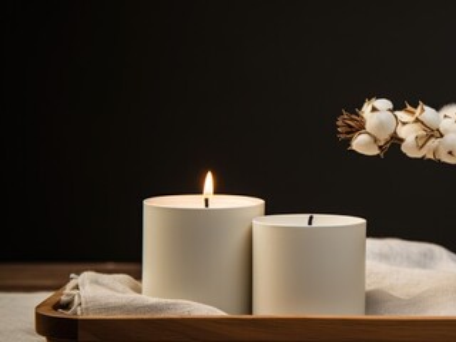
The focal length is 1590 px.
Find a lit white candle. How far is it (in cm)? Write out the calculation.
Pixel: (200, 248)
Edge pixels: (180, 195), (227, 312)
Apparent size = √((227 − 180)² + (312 − 195)²) = 126 px
True size ≈ 8.8 cm
Depth = focal length × true size ÷ apparent size = 1590 × 8.8 ÷ 126 = 111.0 cm
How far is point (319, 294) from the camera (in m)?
1.082
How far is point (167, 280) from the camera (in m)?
1.109
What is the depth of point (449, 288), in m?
1.191
